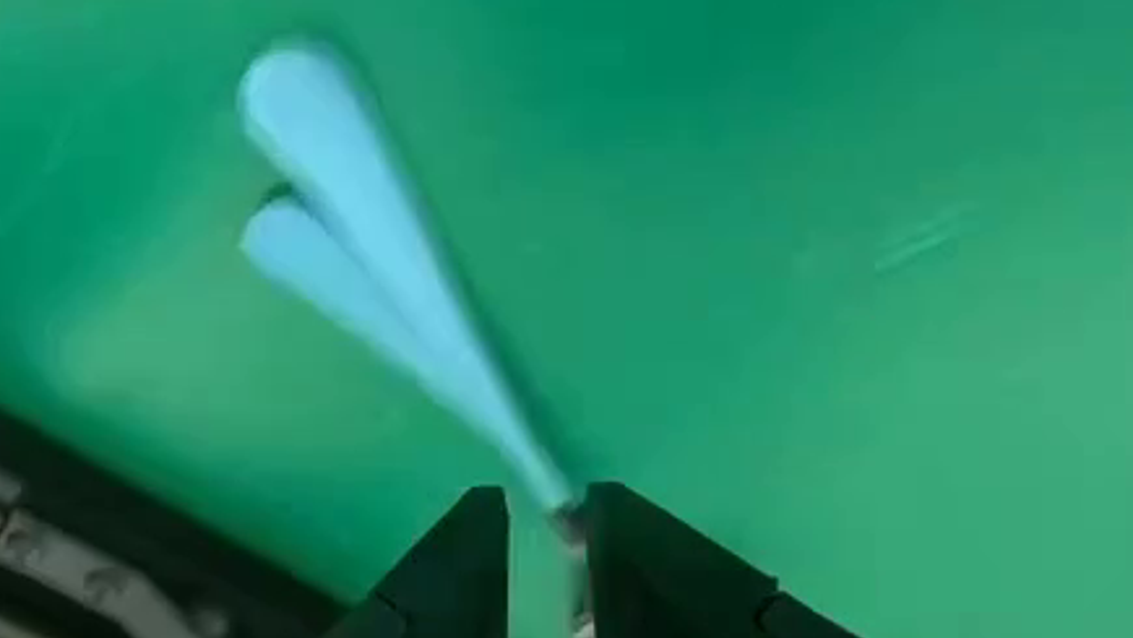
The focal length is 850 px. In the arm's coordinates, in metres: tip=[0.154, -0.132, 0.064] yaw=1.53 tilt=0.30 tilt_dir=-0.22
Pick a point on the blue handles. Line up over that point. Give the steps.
Blue handles: at (543, 490)
Where the gripper would land: (538, 275)
Gap right in the image ≈ 0.003 m
Gap up in the image ≈ -0.050 m
Image right, in the arm's axes = (cos(yaw), sin(yaw)) = (cos(1.53), sin(1.53)) = (0.041, 0.999)
Image up, in the arm's axes = (-sin(yaw), cos(yaw)) = (-0.999, 0.041)
Move = gap right · image right + gap up · image up = 0.003 · (0.041, 0.999) + (-0.050) · (-0.999, 0.041) = (0.050, 0.001) m
Target = tip + move = (0.154, -0.132) + (0.050, 0.001) = (0.204, -0.131) m
Length of the move = √(0.050² + 0.001²) = 0.050 m
Lined up already (within 0.02 m)? 0.050 ≥ 0.02, so no
